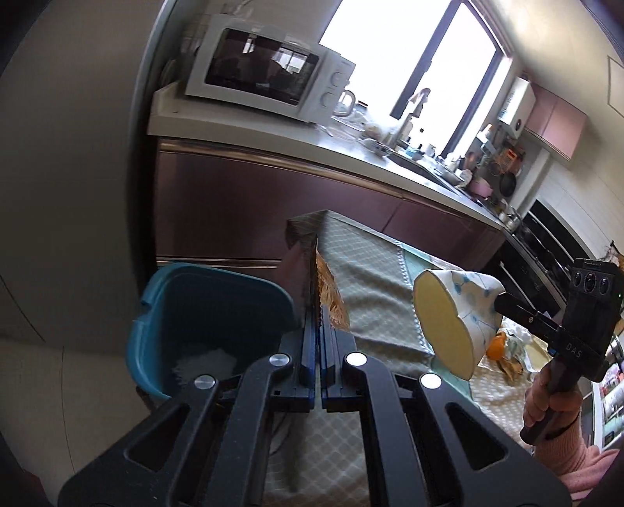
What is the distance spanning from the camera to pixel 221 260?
65.0cm

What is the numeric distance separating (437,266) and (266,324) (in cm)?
38.6

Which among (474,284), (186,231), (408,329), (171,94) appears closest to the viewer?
(474,284)

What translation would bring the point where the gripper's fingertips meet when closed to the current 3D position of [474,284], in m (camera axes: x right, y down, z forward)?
(0.124, -0.009, 0.026)

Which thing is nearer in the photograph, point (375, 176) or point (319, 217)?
point (319, 217)

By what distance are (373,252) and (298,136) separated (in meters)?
0.326

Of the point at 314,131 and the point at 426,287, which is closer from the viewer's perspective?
the point at 426,287

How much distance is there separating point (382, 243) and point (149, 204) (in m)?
0.537

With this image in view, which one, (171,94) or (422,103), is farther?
(422,103)

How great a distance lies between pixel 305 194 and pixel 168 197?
1.109ft

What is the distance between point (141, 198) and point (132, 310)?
12.22 inches

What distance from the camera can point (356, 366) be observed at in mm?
74

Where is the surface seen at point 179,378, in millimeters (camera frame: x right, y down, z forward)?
(-208, 194, 292)

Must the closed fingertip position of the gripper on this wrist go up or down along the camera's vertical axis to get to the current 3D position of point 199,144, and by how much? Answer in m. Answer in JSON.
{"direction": "up", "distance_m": 0.252}

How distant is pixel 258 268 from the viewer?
721 mm

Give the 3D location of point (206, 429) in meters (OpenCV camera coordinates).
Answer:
(-0.031, 0.050, 0.050)

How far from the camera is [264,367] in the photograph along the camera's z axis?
0.240ft

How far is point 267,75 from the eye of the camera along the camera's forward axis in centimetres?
51.4

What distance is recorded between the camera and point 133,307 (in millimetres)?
503

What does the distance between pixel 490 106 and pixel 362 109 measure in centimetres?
126.6

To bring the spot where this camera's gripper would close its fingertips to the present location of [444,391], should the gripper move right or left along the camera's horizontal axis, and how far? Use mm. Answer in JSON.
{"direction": "right", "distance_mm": 41}

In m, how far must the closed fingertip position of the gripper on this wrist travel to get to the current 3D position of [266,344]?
0.281

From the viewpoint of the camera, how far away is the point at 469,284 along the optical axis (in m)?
0.156

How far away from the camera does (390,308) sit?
32.8 cm

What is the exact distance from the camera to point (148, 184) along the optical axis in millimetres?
438

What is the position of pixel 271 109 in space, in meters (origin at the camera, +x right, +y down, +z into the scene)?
(-0.121, -0.401, 0.584)

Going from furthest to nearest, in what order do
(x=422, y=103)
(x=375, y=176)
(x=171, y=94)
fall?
(x=422, y=103), (x=375, y=176), (x=171, y=94)
